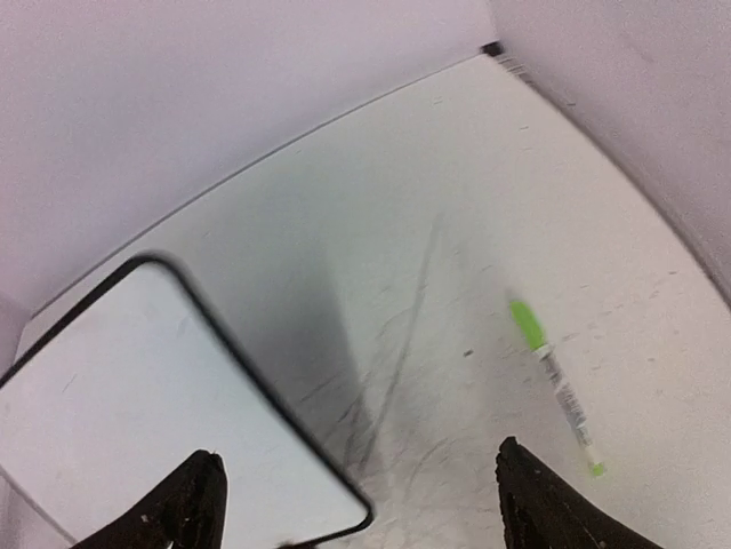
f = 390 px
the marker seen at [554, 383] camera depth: 24.1 cm.
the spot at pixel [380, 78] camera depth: 53.2 cm.
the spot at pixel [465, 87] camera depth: 45.1 cm.
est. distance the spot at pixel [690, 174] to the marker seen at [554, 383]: 20.6 cm.
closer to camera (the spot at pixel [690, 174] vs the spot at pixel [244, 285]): The spot at pixel [690, 174].
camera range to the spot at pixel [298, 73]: 50.5 cm.
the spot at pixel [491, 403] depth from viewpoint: 25.3 cm.
